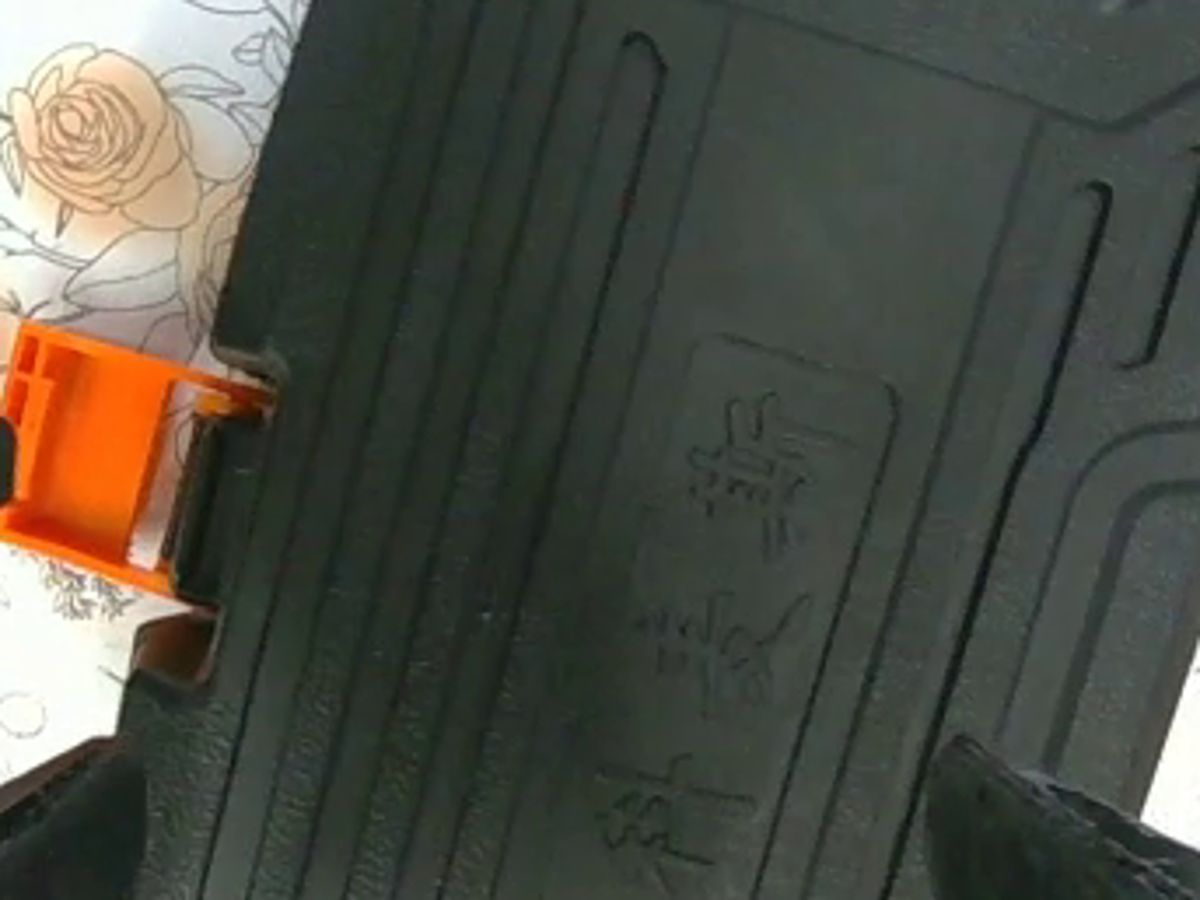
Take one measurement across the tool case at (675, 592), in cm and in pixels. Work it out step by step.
Actual size ≈ 13.4 cm
Opposite edges: (210, 445), (1158, 745)
Apparent size = sqrt((1158 - 210)^2 + (745 - 445)^2) = 994 px
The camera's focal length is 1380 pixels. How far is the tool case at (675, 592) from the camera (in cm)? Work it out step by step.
Depth = focal length * actual size / apparent size = 1380 * 13.4 / 994 = 18.6 cm
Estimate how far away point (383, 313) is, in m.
0.169
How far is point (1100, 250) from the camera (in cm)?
17.6
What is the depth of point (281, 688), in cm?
17.4
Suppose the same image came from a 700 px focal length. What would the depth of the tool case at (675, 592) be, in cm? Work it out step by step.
Depth = focal length * actual size / apparent size = 700 * 13.4 / 994 = 9.4 cm
